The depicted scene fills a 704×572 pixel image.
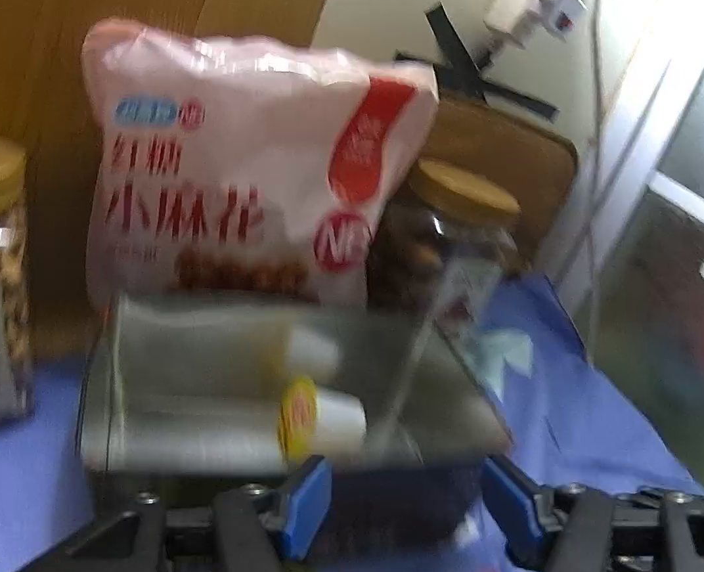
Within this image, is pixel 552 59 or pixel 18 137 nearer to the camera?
pixel 18 137

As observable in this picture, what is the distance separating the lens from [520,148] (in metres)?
0.471

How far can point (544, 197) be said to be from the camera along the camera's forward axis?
0.546 m

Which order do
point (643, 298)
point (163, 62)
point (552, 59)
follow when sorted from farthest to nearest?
point (643, 298) → point (552, 59) → point (163, 62)

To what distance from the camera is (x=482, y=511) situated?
0.286 metres

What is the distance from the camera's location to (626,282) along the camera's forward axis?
1.802ft

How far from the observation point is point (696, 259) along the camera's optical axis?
0.472m

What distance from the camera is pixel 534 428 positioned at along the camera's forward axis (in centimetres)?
35.7

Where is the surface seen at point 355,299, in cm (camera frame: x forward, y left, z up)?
(35.8, -0.3, -0.9)

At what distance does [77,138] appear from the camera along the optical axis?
0.877 ft

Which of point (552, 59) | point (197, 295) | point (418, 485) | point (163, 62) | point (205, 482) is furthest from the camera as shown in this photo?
point (552, 59)

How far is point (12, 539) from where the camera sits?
0.180 m

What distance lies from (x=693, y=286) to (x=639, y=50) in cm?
31.0

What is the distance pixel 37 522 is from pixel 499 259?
0.374 metres

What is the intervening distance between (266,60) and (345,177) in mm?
95

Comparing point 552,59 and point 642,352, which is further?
point 642,352

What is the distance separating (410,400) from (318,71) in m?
0.203

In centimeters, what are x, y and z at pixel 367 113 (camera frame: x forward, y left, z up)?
(31.5, -0.8, 11.6)

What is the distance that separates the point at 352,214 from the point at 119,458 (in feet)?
0.706

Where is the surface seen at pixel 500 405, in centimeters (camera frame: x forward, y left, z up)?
(39.2, -12.5, -10.0)

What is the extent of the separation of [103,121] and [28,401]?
171mm

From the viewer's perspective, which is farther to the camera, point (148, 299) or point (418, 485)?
point (148, 299)

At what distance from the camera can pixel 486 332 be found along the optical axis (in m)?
0.497
